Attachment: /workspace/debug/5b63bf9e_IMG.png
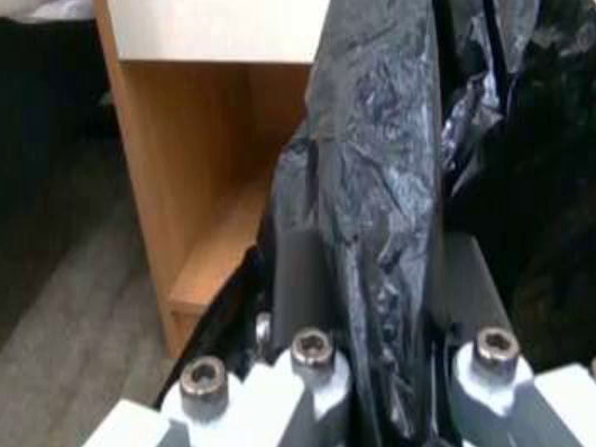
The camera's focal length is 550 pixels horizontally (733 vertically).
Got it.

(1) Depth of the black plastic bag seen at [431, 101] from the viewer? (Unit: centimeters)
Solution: Close to 10.9 cm.
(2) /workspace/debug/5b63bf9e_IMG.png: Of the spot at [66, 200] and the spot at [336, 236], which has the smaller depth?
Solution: The closer one is the spot at [336, 236].
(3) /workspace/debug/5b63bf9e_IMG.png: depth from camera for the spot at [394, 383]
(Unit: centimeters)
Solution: About 9.6 cm.
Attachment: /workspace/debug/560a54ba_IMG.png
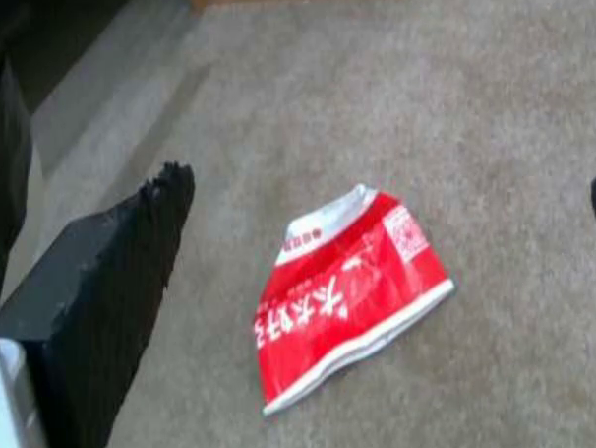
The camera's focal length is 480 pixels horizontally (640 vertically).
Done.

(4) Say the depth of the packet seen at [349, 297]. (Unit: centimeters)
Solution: Around 38.3 cm.
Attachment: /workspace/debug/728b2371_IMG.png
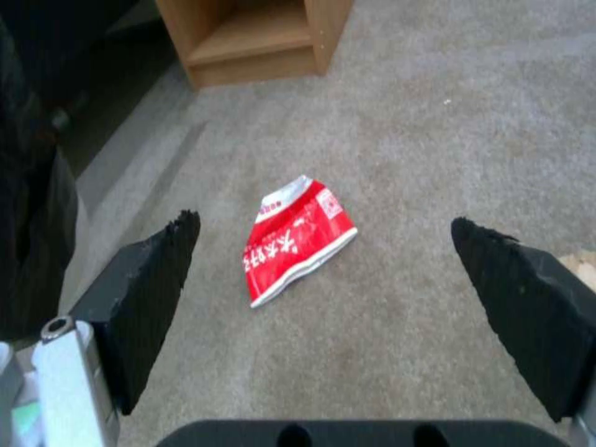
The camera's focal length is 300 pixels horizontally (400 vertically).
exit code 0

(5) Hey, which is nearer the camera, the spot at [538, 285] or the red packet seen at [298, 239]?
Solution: The spot at [538, 285], it seems.
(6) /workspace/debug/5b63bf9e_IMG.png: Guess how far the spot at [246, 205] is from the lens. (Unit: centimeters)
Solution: 70.2 cm from the camera.
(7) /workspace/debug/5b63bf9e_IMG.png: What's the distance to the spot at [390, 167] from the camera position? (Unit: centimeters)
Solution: Somewhere near 10.7 cm.
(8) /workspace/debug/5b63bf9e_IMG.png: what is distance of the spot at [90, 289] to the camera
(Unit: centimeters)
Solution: It's 72.6 cm away.
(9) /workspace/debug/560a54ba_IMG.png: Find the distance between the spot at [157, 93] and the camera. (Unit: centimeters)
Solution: 72.7 cm, roughly.
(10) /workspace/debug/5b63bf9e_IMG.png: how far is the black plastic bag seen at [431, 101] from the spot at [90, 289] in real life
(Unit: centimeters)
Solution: About 69.1 cm, straight-line.
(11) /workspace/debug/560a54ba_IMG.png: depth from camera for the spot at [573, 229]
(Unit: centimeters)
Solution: It's 36.0 cm away.
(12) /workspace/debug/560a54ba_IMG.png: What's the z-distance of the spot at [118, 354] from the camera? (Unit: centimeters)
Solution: Maybe 9.4 cm.
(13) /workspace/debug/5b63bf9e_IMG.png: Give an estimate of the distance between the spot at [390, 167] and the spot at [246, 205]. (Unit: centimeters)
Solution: They're about 60.1 cm apart.
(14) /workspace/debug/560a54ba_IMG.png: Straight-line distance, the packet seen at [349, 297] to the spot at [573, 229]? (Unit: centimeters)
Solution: I get 18.3 cm.
